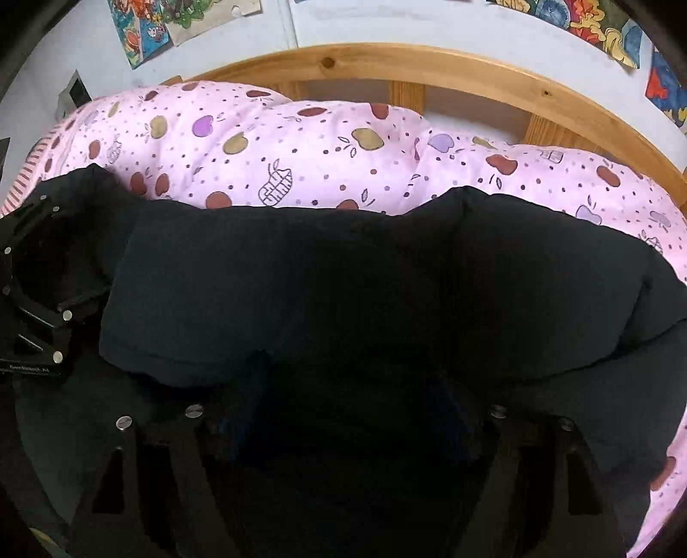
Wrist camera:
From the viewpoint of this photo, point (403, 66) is 23 centimeters away.
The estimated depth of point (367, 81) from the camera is 28 centimeters.
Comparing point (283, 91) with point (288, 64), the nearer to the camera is point (288, 64).
